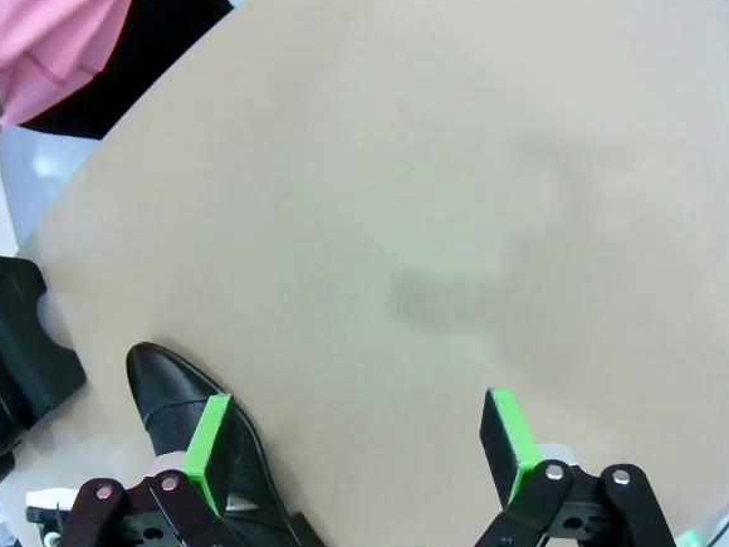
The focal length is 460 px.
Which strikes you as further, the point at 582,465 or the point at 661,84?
the point at 582,465

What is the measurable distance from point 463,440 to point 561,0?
0.34 m

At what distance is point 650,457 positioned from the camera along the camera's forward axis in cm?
27.9

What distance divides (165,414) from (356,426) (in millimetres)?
161

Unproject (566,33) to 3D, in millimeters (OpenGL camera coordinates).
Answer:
(149, 176, -281)

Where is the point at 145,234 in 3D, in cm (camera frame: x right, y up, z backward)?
(-20.6, 3.7, -39.4)

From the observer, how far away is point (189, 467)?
96mm

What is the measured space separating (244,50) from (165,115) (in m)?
0.10

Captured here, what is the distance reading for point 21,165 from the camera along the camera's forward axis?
1.73 metres

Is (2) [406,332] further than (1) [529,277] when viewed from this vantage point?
Yes

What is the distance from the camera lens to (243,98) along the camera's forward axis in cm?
35.6

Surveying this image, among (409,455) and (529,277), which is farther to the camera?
(409,455)

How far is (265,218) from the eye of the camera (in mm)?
356

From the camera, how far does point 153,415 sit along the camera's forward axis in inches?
13.85

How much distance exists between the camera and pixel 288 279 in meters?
0.35

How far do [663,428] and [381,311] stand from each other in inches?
9.27

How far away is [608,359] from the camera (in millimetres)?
288
